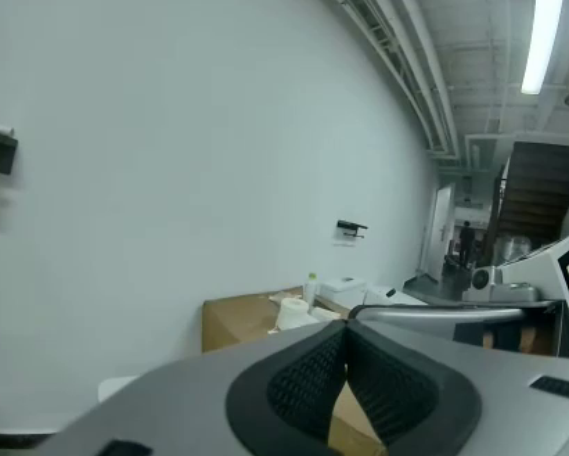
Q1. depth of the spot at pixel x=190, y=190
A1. ~78.0 cm

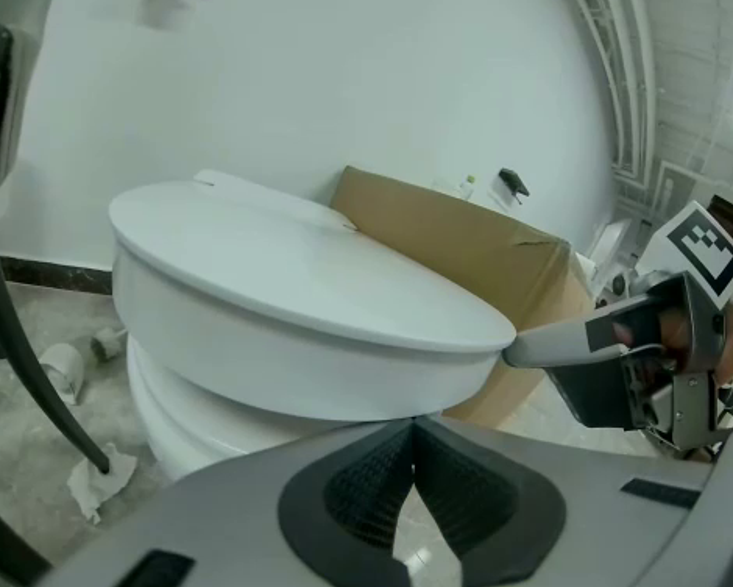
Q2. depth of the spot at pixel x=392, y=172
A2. ~91.8 cm

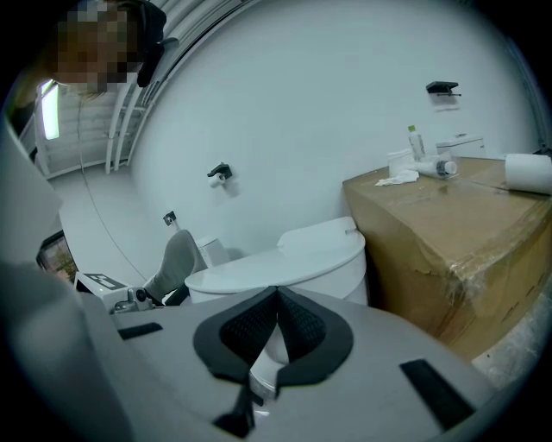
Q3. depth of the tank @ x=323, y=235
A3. ~57.6 cm

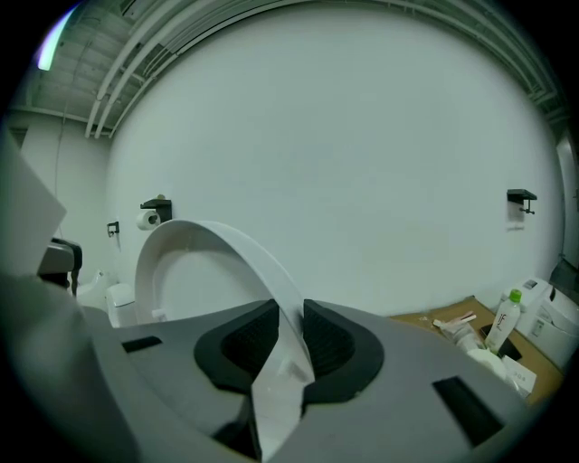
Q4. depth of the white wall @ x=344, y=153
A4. ~33.6 cm

